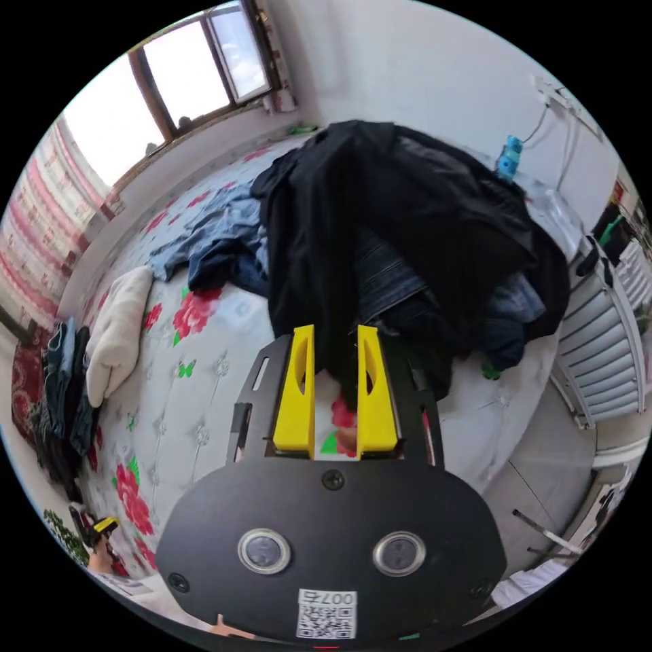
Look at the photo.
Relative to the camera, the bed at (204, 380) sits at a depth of 259 mm.
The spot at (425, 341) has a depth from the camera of 200 mm.
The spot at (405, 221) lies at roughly 160 mm from the camera.
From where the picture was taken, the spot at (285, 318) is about 210 mm away.
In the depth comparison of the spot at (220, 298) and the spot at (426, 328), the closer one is the spot at (426, 328).
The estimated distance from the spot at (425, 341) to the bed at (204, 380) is 318 mm.
